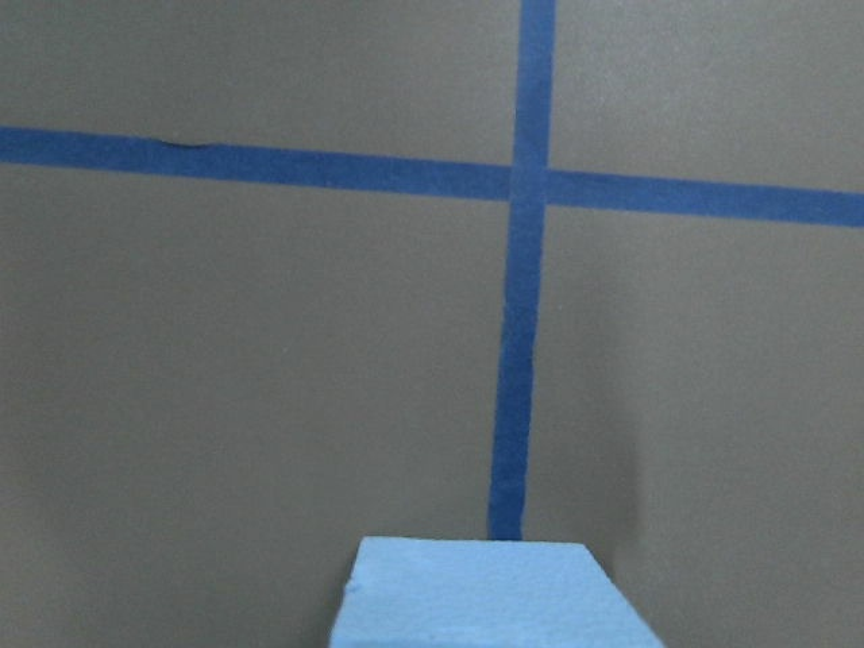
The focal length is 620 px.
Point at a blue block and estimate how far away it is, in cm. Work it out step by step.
Pixel: (415, 593)
Edges: (346, 592), (618, 592)
Apparent span = 618 − 346 = 272 px
Real span ≈ 5.8 cm
Depth = focal length × real span / apparent span = 620 × 5.8 / 272 = 13.2 cm
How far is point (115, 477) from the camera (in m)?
0.166
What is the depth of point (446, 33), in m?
0.170
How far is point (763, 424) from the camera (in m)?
0.170
